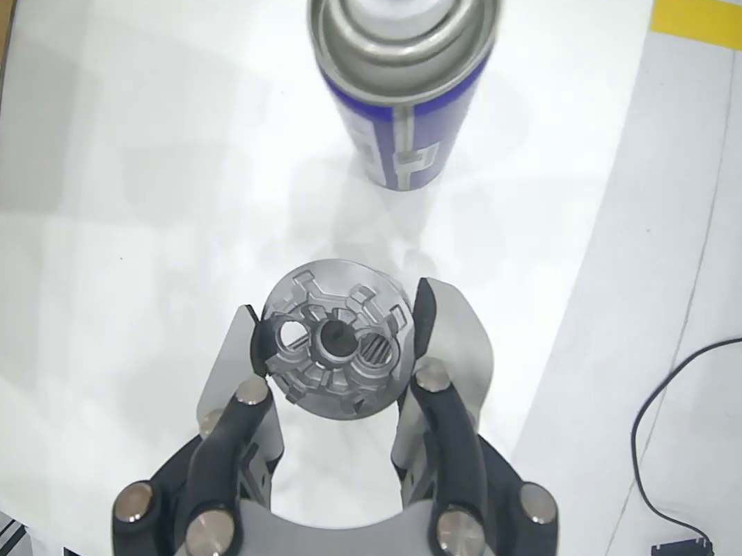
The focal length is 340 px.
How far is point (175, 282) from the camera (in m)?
0.199
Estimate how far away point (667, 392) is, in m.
0.652
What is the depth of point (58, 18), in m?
0.191
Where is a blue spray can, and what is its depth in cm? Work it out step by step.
Position in the image: (403, 62)
Edges: (315, 57), (488, 57)
Span in pixels = 488 − 315 = 173 px
Actual span ≈ 3.8 cm
Distance = focal length × actual span / span in pixels = 340 × 3.8 / 173 = 7.5 cm
